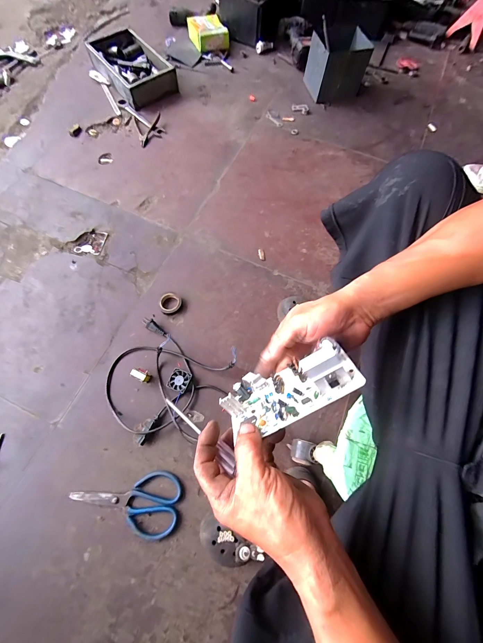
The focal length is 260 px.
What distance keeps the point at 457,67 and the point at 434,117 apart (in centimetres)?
38.2

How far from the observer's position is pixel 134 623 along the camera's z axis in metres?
0.482

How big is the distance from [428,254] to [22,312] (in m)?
0.871

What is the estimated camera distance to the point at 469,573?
227mm

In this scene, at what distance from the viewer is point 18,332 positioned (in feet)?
2.179

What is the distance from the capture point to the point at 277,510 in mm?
197

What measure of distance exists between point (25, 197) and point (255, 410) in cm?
100.3

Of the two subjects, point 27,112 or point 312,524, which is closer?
point 312,524

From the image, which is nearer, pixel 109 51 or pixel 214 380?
pixel 214 380

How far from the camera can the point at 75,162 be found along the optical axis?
0.873 metres

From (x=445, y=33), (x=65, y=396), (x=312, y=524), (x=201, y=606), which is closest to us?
(x=312, y=524)

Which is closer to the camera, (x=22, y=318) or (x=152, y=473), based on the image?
(x=152, y=473)

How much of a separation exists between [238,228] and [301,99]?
67.2 cm

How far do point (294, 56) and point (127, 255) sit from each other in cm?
108.9

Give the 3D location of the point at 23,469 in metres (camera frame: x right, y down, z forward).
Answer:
(-0.460, 0.312, 0.552)

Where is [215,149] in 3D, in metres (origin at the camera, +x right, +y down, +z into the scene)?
(-0.093, -0.616, 0.934)

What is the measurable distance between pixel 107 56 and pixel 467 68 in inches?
58.79

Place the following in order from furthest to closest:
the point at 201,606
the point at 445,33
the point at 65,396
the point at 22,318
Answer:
the point at 445,33
the point at 22,318
the point at 65,396
the point at 201,606

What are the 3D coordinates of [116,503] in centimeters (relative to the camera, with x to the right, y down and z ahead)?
(-25.9, 37.7, 54.1)

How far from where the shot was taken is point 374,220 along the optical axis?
0.359 metres

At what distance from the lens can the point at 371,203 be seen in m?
0.354

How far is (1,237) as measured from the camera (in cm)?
76.8

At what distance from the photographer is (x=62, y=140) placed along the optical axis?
35.69 inches
